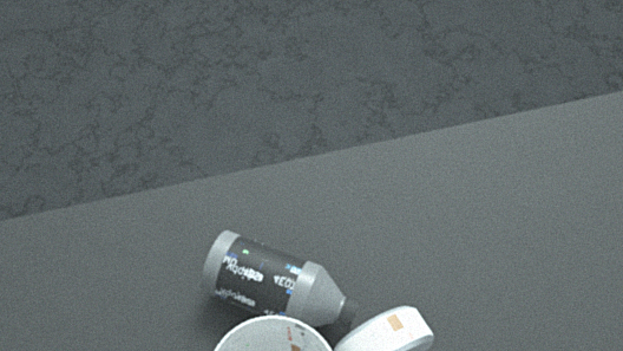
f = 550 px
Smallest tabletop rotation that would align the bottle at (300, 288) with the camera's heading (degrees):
72
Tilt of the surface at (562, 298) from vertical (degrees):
90
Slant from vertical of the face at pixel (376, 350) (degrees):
66
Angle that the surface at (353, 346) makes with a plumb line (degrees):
45
